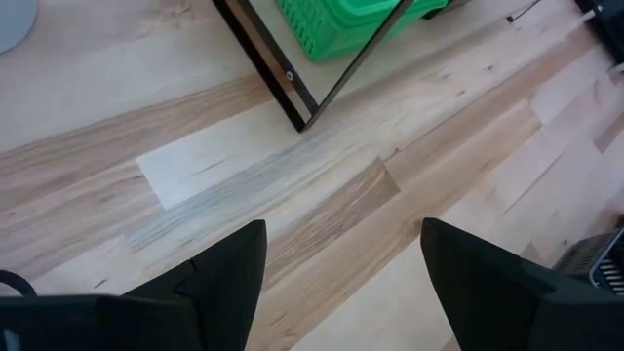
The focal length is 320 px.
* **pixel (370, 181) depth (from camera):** 11.6 in.
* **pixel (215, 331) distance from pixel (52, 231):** 7.6 in.
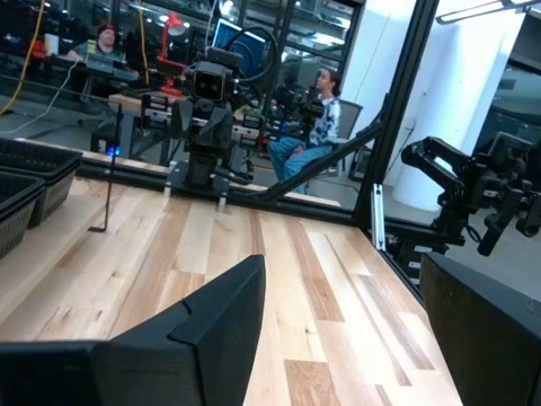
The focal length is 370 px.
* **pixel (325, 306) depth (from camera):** 19.0 in.
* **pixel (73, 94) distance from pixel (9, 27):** 27.3 in.
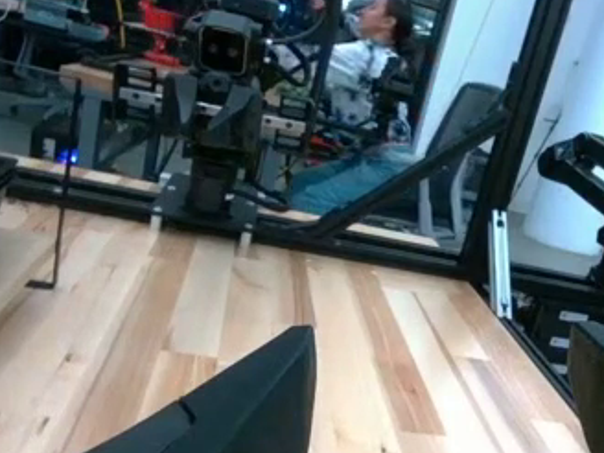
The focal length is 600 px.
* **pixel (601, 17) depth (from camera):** 137.4 in.
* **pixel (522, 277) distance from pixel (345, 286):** 11.9 in.
